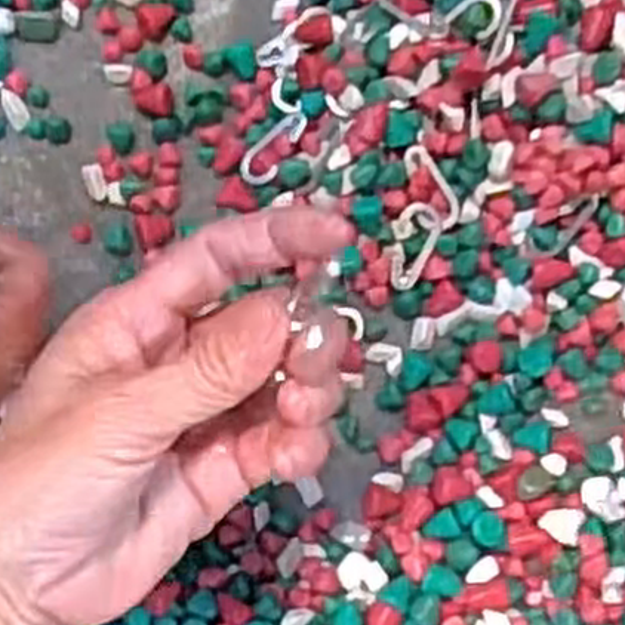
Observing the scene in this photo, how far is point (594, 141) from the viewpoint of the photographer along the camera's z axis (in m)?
0.471

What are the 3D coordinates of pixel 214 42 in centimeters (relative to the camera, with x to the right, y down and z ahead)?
(-4.4, -12.0, 51.5)

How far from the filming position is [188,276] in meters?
0.322

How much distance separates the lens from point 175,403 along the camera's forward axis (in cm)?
29.8

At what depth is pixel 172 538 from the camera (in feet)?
1.062

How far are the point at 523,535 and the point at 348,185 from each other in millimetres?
164

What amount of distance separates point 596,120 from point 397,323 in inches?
4.58

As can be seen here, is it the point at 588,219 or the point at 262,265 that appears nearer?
the point at 262,265

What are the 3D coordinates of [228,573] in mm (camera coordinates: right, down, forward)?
(-35, 110, 471)

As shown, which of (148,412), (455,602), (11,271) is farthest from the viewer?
(455,602)

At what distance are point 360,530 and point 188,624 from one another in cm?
8.2

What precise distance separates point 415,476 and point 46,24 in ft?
0.850

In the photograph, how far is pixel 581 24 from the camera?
478 mm

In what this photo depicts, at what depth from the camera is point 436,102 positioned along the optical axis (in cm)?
48.9

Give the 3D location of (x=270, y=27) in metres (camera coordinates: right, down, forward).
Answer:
(-0.019, -0.126, 0.515)

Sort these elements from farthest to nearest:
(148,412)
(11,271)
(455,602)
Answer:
(455,602)
(11,271)
(148,412)

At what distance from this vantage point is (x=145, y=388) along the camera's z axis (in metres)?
0.297

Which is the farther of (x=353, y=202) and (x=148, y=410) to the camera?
(x=353, y=202)

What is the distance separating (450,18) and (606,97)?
7.2 centimetres

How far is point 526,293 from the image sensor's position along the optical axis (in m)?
0.494

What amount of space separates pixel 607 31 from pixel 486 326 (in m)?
0.129

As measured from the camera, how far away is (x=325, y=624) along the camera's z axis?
1.511ft
